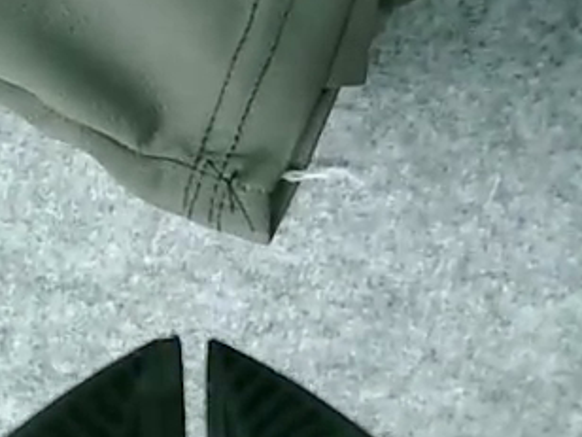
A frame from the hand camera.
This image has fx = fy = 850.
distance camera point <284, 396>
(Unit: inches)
Roughly 4.6 in.
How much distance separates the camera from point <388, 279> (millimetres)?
Roughly 201 mm.
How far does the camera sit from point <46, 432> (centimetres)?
Its depth is about 10.6 cm.
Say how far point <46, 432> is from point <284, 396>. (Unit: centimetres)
It comes to 3.2 cm.
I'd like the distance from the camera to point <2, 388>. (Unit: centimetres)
Roughly 21.7 cm from the viewpoint.
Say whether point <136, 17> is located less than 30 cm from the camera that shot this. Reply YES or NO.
YES
